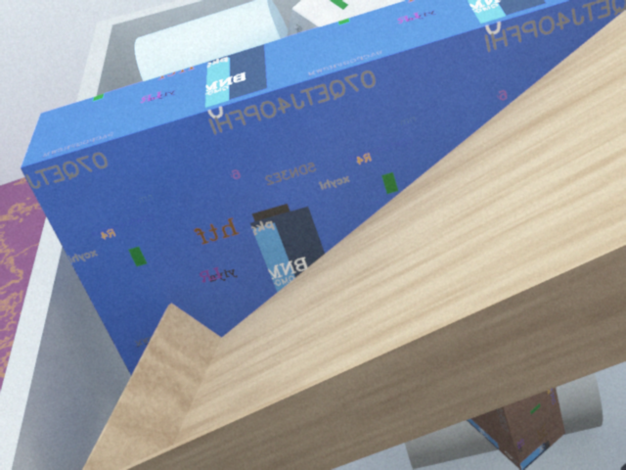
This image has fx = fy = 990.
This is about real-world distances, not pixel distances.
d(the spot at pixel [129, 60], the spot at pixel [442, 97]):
0.405 meters.
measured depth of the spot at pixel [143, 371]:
0.466 meters.
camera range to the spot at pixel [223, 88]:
0.454 meters.
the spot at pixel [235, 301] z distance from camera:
0.497 meters.
